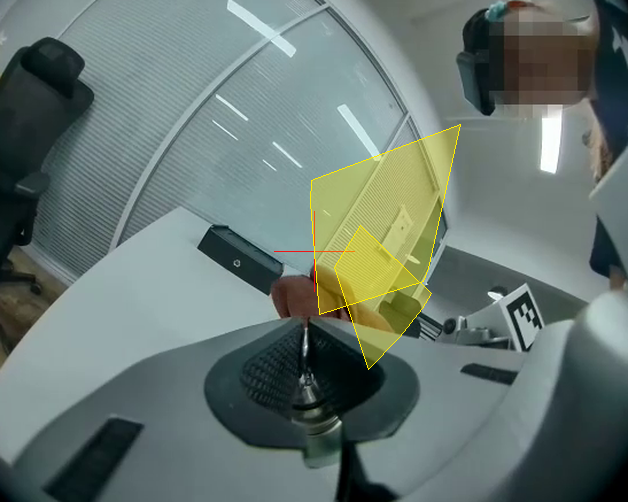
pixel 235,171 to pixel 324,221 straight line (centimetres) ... 61.7
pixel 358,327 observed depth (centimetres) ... 9.8
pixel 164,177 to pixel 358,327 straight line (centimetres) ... 93.3
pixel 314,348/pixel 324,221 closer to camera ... pixel 314,348
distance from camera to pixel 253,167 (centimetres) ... 77.9
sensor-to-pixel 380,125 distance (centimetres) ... 108.7
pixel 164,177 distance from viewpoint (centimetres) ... 58.7
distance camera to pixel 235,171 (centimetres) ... 74.6
